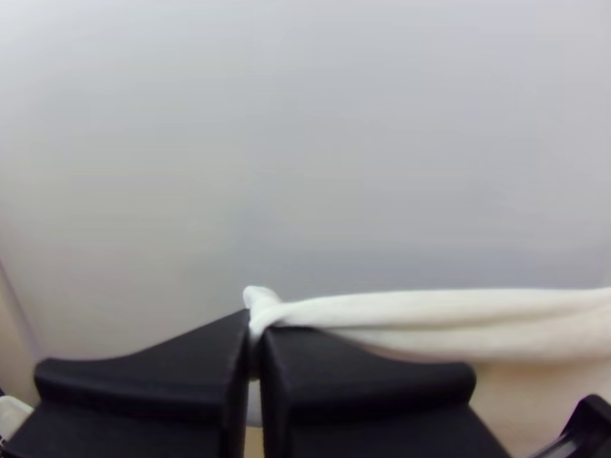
Checking pixel x=25, y=303 against pixel x=487, y=286, the farther from the camera turns out to be pixel x=25, y=303.
Pixel x=228, y=188 is at a depth of 37.2 cm.
In the real scene, pixel x=95, y=313 and pixel x=288, y=9 are separated by 58.6 cm, point to point.
From the viewpoint of this photo, pixel x=398, y=239 is 39.3 cm away.
Pixel x=95, y=313 is more remote from the camera than pixel x=288, y=9 by 19.3 cm.
The 3D distance between pixel x=398, y=239 and pixel x=228, y=188 comes to 22.4 cm.
Pixel x=463, y=54 appears at a camera distance of 29.5 cm.
